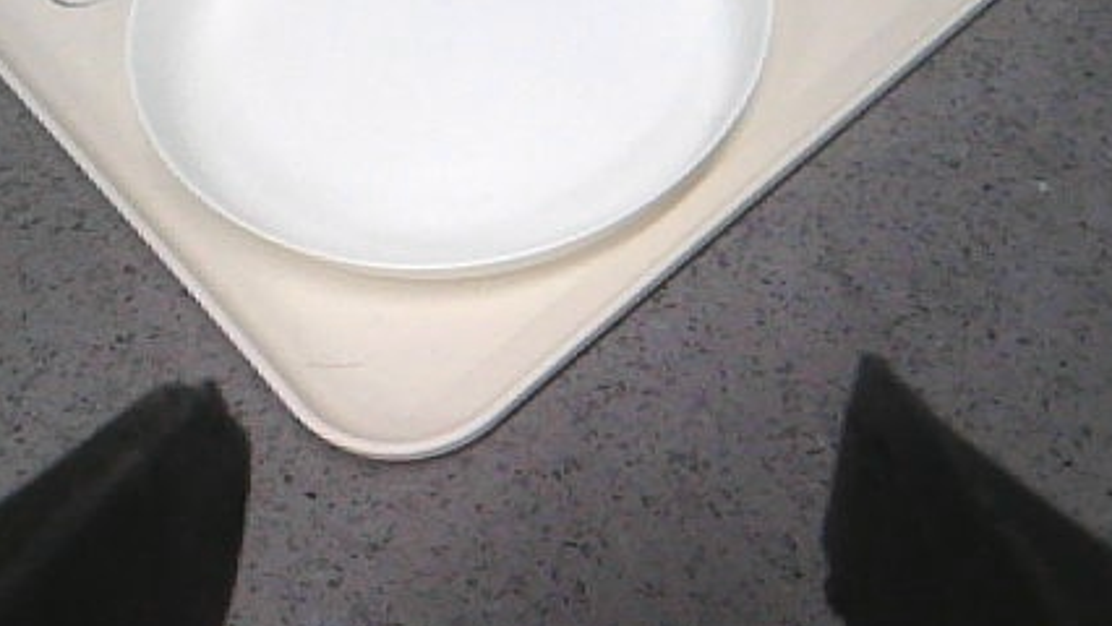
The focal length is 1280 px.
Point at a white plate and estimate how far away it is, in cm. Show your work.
Position in the image: (458, 22)
Endpoints: (131, 28), (768, 28)
Span in pixels = 768 − 131 = 637 px
Actual span ≈ 18.0 cm
Distance from the camera = focal length × actual span / span in pixels = 1280 × 18.0 / 637 = 36.2 cm
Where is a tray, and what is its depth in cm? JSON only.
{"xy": [398, 369], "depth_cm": 32.0}
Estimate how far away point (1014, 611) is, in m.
0.085
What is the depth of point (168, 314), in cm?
33.6
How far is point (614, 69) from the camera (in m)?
0.366
